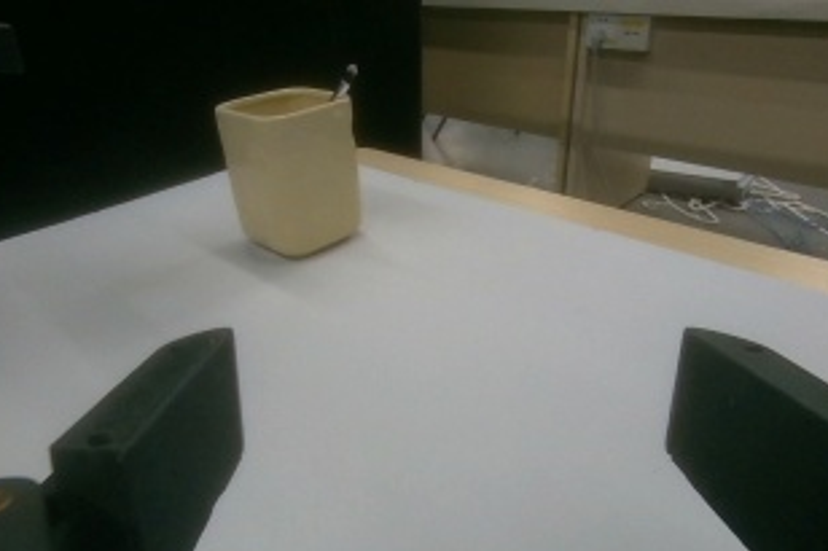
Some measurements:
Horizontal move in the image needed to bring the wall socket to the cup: left.
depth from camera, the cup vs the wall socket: closer
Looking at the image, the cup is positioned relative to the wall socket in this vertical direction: down.
